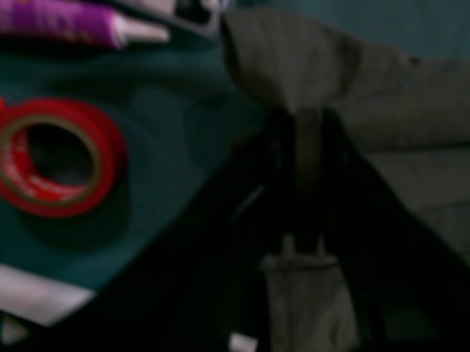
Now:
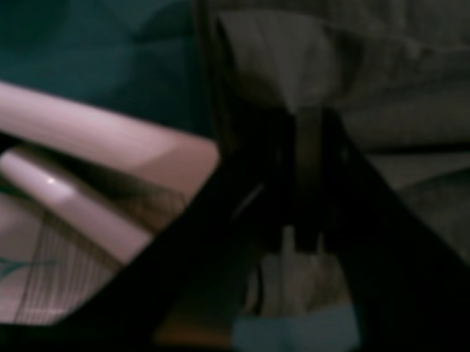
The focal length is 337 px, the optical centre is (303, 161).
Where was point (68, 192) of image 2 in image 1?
out of view
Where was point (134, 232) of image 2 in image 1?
out of view
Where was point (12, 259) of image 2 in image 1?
out of view
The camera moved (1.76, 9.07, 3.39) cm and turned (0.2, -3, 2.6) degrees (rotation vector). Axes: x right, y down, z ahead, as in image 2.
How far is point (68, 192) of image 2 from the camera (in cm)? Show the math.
Match in image 1: out of view, so can't triangulate
Depth: about 13.1 cm
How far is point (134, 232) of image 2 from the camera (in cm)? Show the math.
Match in image 1: out of view, so can't triangulate
Depth: about 13.1 cm
